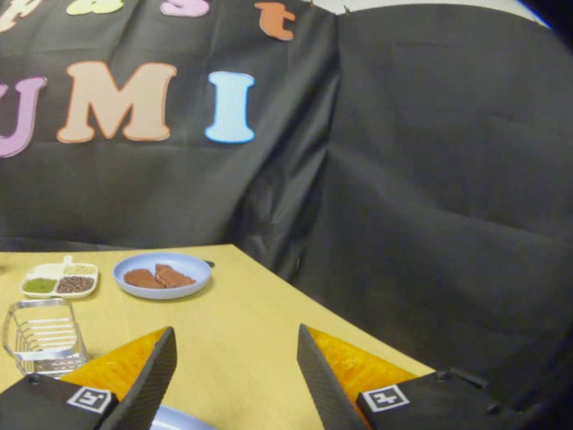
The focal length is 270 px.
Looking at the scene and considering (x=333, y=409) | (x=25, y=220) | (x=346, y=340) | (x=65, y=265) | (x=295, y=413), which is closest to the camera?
(x=333, y=409)

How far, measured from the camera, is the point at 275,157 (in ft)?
3.364

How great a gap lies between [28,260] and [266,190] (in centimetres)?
86.5

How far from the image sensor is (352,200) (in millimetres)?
989

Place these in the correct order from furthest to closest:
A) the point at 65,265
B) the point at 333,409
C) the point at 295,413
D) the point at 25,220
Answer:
the point at 25,220, the point at 65,265, the point at 295,413, the point at 333,409

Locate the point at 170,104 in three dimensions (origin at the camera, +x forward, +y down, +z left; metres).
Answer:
(0.783, -0.442, 0.376)

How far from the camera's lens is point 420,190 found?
756 mm

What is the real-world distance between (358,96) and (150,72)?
0.788 meters

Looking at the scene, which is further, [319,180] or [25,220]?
[319,180]

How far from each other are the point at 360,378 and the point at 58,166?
0.956 metres

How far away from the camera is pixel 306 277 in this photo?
1.171m

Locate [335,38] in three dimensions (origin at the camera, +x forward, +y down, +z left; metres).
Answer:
(0.998, -0.957, -0.279)

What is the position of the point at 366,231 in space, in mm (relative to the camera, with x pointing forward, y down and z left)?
(921, 61, -287)

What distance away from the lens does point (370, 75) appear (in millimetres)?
888

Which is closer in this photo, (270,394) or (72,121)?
(270,394)

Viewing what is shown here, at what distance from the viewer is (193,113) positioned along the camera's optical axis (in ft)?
2.740

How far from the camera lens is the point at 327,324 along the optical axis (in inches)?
17.57

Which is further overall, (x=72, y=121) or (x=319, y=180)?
(x=319, y=180)

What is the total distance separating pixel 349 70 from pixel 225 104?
56.9cm

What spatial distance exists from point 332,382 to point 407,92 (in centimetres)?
96.7

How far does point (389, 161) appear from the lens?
85.4cm

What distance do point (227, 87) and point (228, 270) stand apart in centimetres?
74.8

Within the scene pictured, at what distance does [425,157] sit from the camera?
0.735 m
